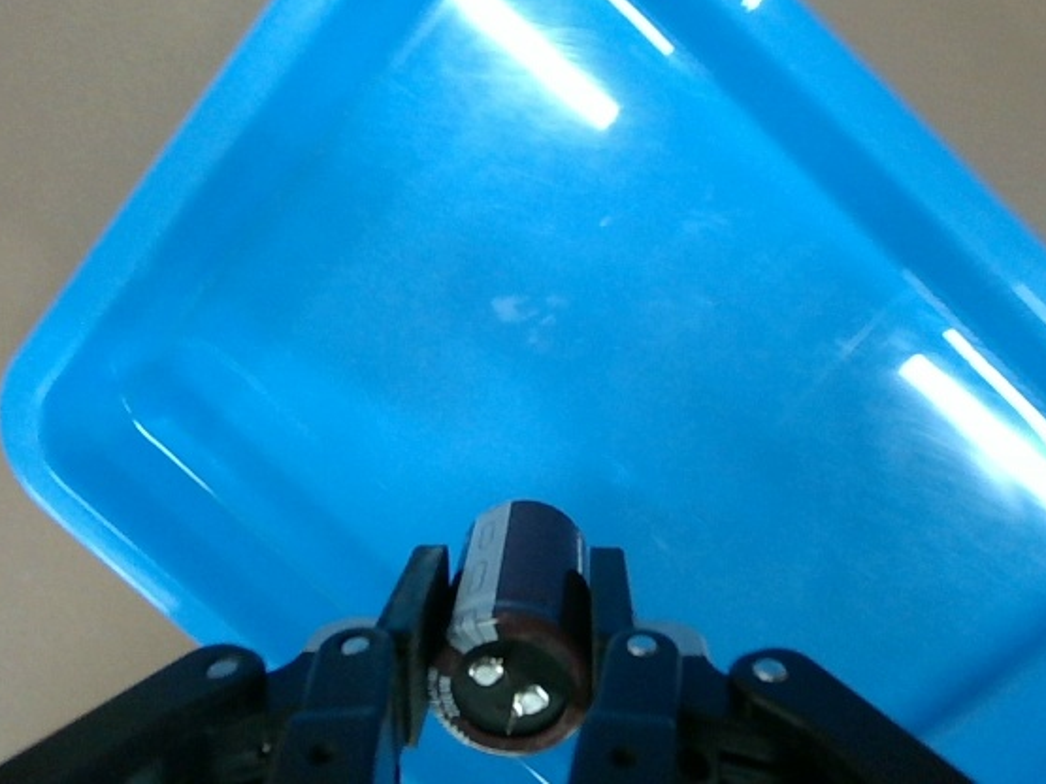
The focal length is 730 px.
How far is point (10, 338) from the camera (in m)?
0.257
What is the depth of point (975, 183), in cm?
18.5
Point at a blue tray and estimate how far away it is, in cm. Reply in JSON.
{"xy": [538, 210], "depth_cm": 22.9}
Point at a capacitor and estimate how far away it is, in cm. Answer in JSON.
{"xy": [507, 681], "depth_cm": 12.6}
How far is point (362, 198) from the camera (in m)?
0.234
